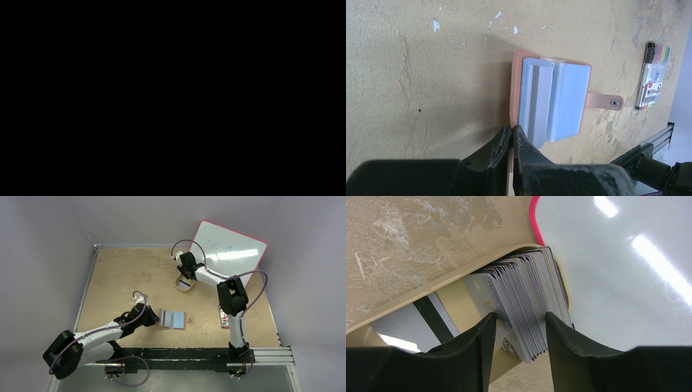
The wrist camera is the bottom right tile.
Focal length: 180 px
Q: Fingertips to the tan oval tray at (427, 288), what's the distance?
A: About 7.7 cm.
